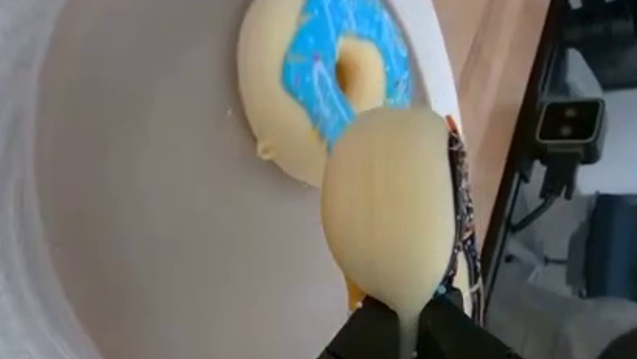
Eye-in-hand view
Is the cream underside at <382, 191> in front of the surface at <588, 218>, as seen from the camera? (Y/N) Y
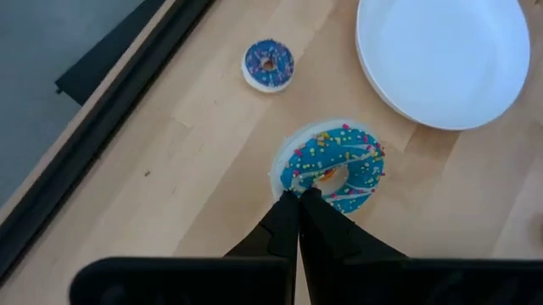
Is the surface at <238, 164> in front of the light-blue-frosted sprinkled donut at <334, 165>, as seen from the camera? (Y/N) N
